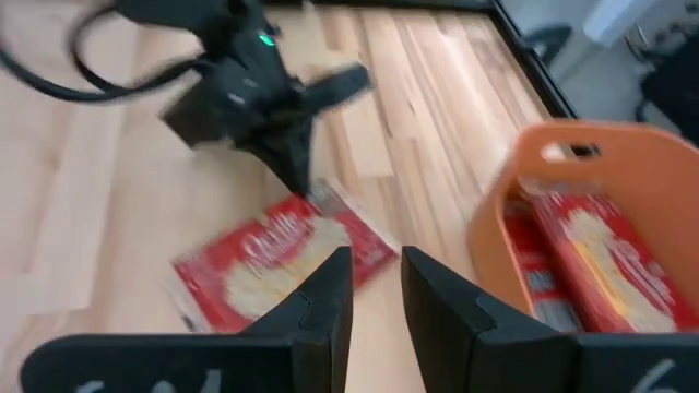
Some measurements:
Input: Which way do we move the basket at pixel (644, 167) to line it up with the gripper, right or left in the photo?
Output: left
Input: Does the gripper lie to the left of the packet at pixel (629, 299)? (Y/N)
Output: Y
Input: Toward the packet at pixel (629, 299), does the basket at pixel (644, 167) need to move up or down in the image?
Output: down
